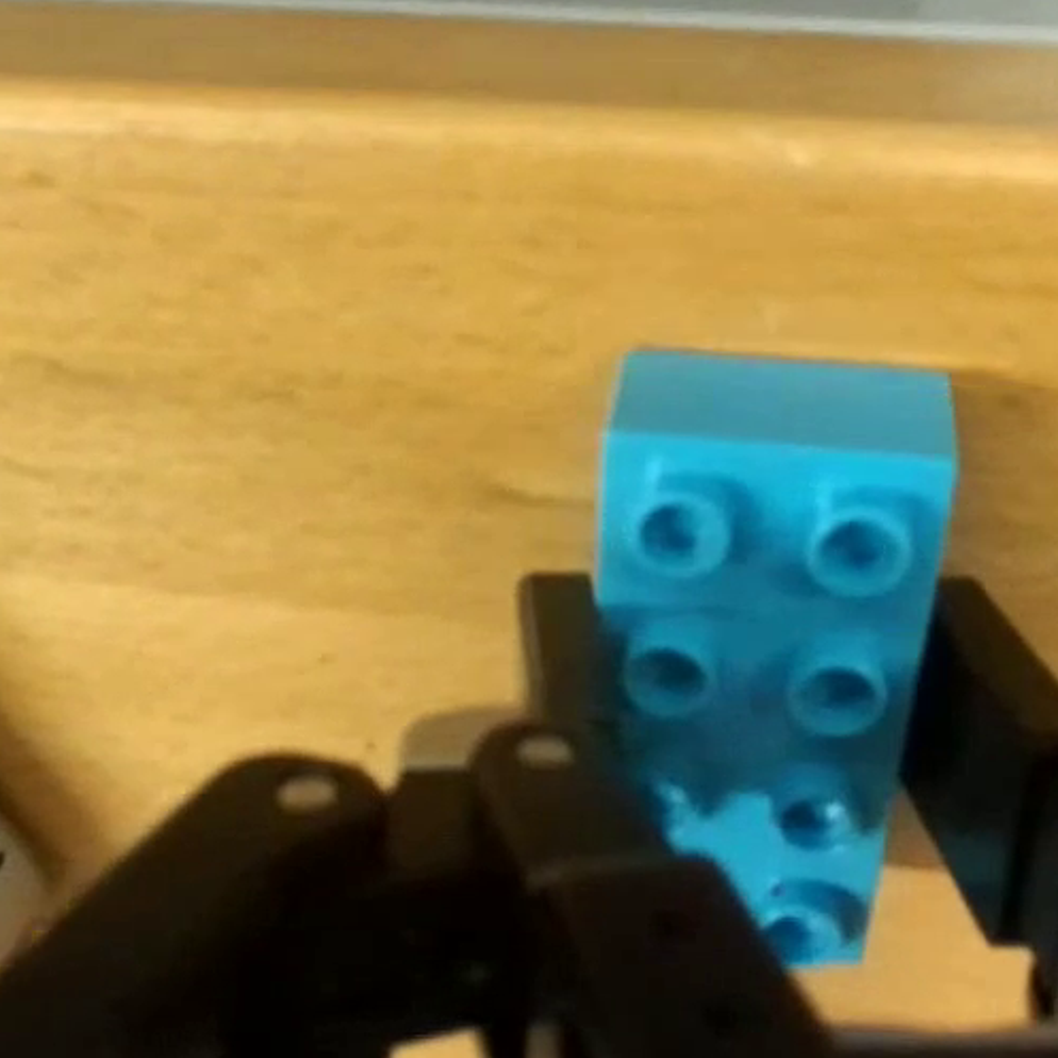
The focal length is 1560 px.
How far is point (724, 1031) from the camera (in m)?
0.09
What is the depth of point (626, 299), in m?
0.16
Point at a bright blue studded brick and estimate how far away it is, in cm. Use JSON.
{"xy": [782, 460], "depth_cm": 14.8}
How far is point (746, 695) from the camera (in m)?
0.16
